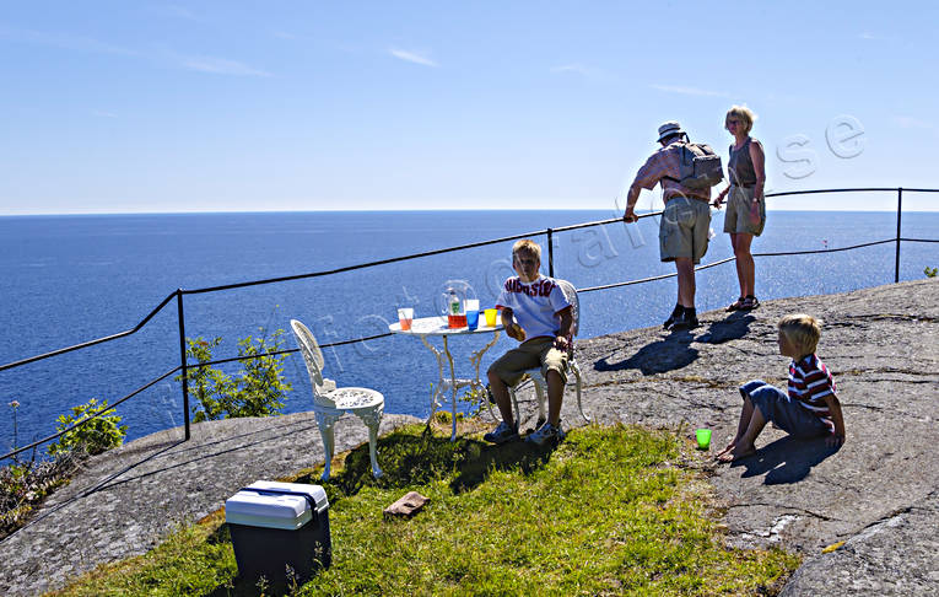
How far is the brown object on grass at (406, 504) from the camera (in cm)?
427.7
